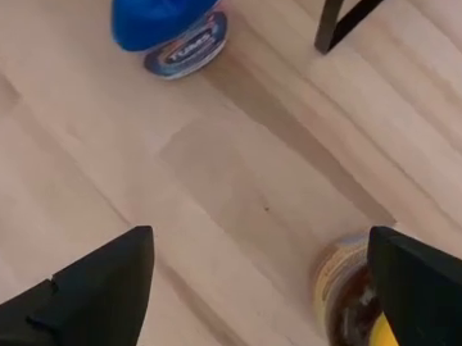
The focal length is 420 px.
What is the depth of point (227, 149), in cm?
30.1
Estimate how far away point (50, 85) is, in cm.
31.9
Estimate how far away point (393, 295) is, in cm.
9.4
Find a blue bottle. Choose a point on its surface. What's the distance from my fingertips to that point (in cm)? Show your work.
Where the fingertips would meet: at (267, 240), depth: about 10.9 cm
Blue bottle: at (168, 12), depth: about 22.3 cm
Ahead = object depth - fingertip depth = 22.3 - 10.9 = 11.4 cm
Right of the fingertips: about -4.2 cm
Down from the fingertips: about -10.3 cm
Straight-line distance = sqrt(ahead^2 + right^2 + down^2) = sqrt(11.4^2 + (-4.2)^2 + (-10.3)^2) = 15.9 cm
